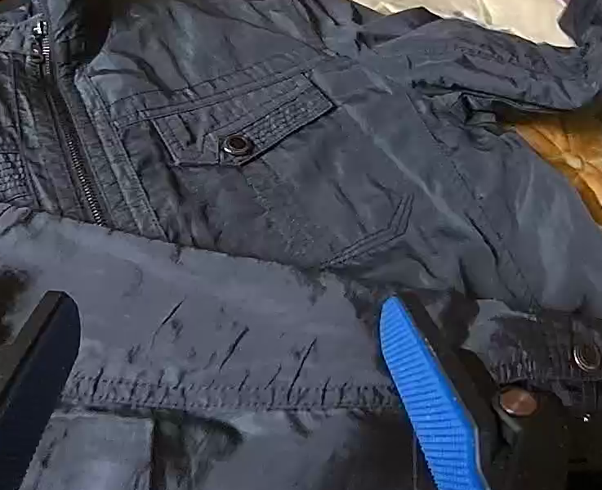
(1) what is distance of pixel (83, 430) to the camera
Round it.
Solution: Approximately 16 centimeters.
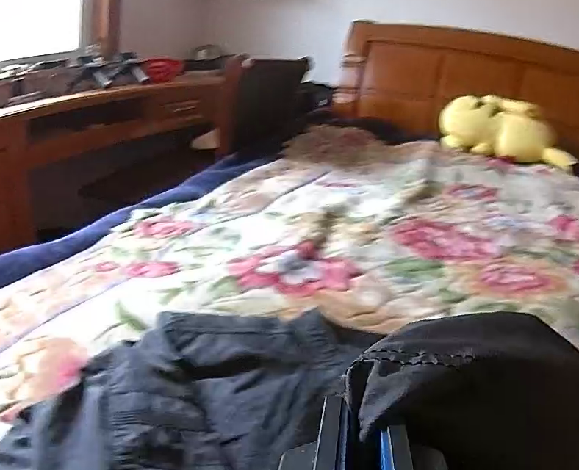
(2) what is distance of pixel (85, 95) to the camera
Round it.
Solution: Approximately 137 centimeters.
